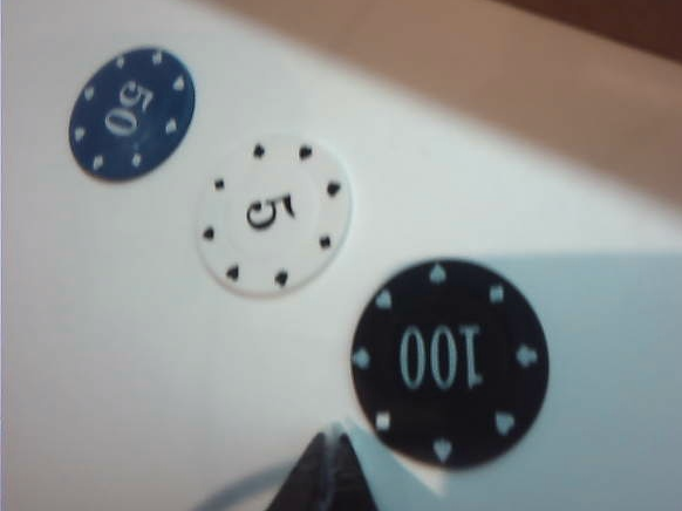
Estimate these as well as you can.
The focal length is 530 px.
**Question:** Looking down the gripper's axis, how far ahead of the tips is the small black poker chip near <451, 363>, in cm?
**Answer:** Close to 1.3 centimeters.

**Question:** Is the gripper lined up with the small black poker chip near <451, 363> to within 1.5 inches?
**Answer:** yes

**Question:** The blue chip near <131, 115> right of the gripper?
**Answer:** no

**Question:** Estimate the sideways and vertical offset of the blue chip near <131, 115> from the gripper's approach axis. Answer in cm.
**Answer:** Go 6.0 centimeters left and 3.2 centimeters up.

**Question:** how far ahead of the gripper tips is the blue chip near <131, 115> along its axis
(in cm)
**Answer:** I'd say 7.5 centimeters.

